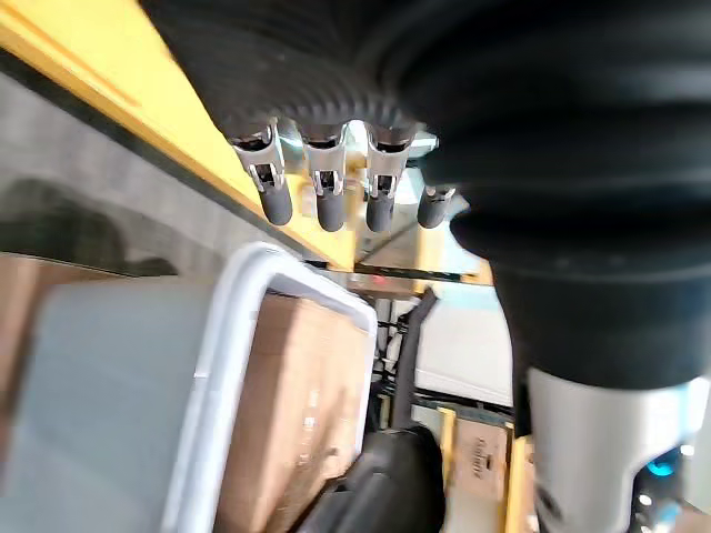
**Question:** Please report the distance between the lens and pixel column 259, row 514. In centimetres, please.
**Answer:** The camera is 26.8 cm from pixel column 259, row 514.

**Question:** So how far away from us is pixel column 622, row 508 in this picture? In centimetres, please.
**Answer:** About 6.9 cm from the camera.

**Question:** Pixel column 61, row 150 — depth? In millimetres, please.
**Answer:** I'd say 536 mm.

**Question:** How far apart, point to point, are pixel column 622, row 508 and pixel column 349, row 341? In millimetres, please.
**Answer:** Roughly 366 mm in a straight line.

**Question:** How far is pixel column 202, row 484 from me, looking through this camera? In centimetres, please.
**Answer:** Roughly 22.5 cm.

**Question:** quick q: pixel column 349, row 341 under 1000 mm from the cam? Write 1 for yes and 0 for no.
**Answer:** 1

